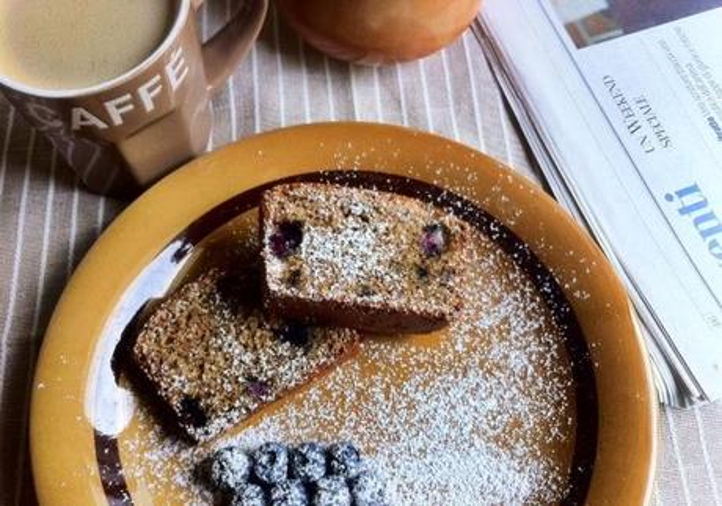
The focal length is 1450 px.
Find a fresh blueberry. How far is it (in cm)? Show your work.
Location: (229, 469)
Endpoints: (223, 491), (236, 447)
Span in pixels = √((236 − 223)² + (491 − 447)²) = 46 px
Physical span ≈ 1.5 cm
Distance = focal length × physical span ÷ span in pixels = 1450 × 1.5 ÷ 46 = 47.3 cm
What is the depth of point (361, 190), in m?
0.509
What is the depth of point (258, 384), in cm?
48.8
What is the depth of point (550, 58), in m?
0.567
